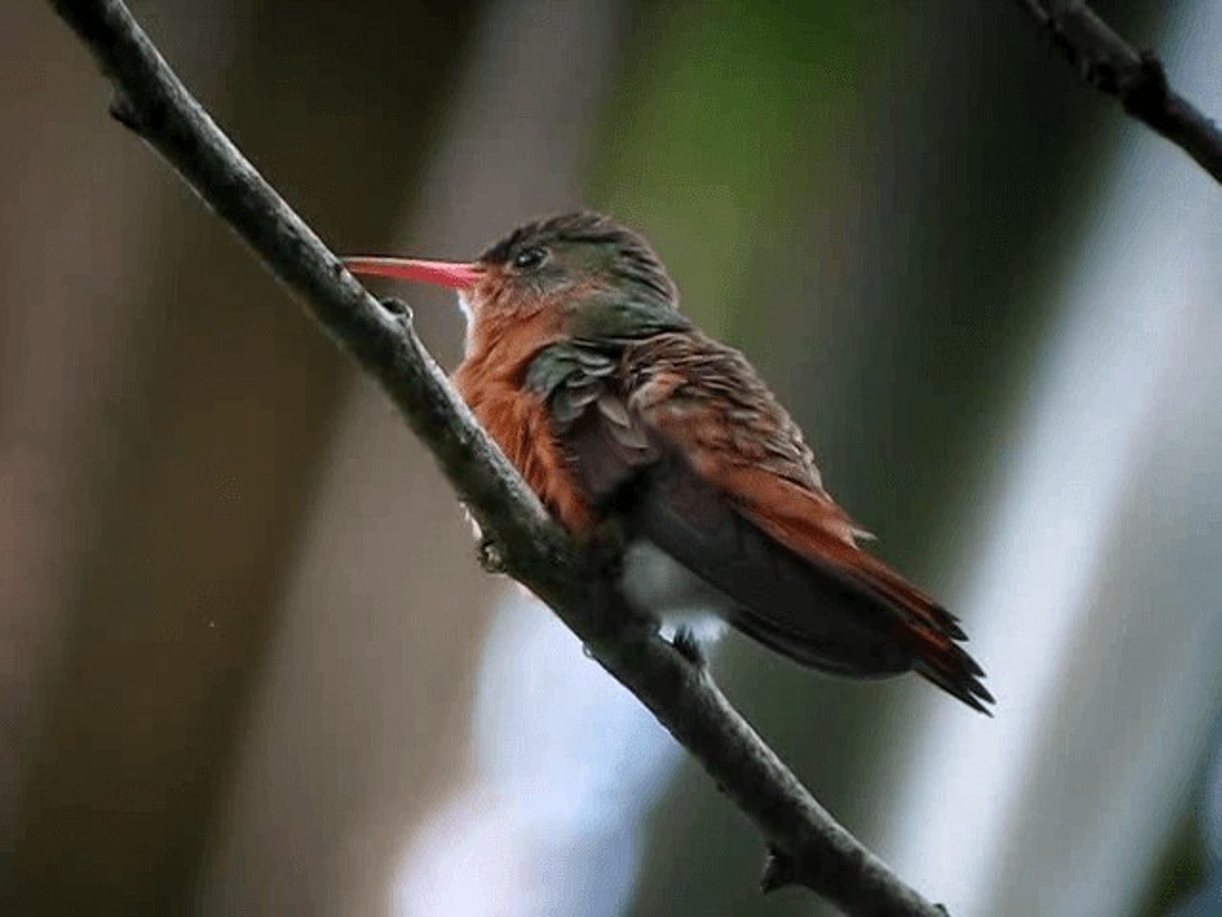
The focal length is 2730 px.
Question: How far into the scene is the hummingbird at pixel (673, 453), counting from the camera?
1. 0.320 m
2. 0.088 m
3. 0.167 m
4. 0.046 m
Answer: 1

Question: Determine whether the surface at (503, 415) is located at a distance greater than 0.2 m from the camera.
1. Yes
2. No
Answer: 1

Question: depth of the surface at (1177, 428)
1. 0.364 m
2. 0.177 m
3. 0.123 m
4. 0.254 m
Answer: 1

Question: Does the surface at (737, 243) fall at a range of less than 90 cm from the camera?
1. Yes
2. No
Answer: 1

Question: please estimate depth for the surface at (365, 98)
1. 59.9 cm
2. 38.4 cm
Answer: 2

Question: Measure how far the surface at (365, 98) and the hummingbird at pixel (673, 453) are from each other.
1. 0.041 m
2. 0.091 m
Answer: 2

